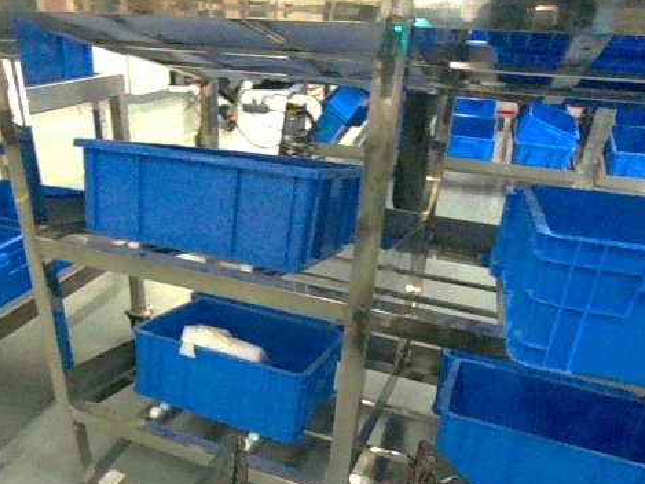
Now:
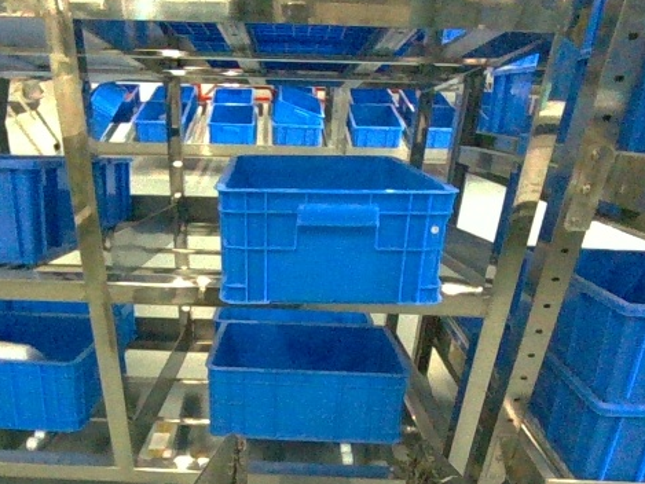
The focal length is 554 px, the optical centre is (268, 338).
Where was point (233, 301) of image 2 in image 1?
[526, 362]
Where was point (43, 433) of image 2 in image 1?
[256, 437]
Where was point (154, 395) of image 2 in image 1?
[368, 421]
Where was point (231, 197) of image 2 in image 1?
[558, 244]
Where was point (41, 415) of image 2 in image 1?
[260, 419]
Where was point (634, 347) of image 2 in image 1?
out of view
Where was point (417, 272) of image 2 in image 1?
out of view
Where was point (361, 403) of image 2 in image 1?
out of view
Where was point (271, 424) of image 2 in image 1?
out of view
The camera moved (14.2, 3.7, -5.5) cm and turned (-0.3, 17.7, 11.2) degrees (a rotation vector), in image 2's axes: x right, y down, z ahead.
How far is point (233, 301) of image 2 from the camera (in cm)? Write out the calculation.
Same point in image 1: (526, 362)
Lens distortion: small
Corrected for the turn = (526, 362) rotated by (0.3, -17.7, -11.2) degrees = (339, 327)
Shift in x = 339 - 233 = 106 px
Pixels from centre = 339 - 268 = 71 px
Depth = (focal length * move right - pixels from centre * move ahead) / shift = (554 * 14.2 - 71 * (-5.5)) / 106 = (7866.8 - (-390.5)) / 106 = 8257.3 / 106 = 77.9 cm
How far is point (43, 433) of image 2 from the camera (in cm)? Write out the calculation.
Same point in image 1: (256, 437)
Lens distortion: small
Corrected for the turn = (256, 437) rotated by (0.3, -17.7, -11.2) degrees = (100, 457)
Shift in x = 100 - 43 = 57 px
Pixels from centre = 100 - 268 = -168 px
Depth = (focal length * move right - pixels from centre * move ahead) / shift = (554 * 14.2 - (-168) * (-5.5)) / 57 = (7866.8 - 924) / 57 = 6942.8 / 57 = 121.8 cm
